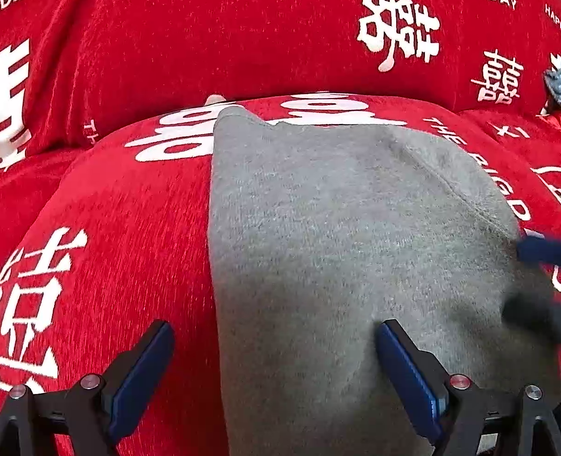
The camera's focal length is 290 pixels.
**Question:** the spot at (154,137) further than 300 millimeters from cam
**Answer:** Yes.

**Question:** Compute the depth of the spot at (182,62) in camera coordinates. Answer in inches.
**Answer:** 15.1 inches.

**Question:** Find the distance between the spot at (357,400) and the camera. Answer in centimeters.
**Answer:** 9.2 centimeters.

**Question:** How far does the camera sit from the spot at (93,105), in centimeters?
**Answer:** 39.9 centimeters.

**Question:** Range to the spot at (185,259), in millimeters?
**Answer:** 192 millimeters.

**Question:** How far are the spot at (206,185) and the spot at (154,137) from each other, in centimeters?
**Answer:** 17.5 centimeters.

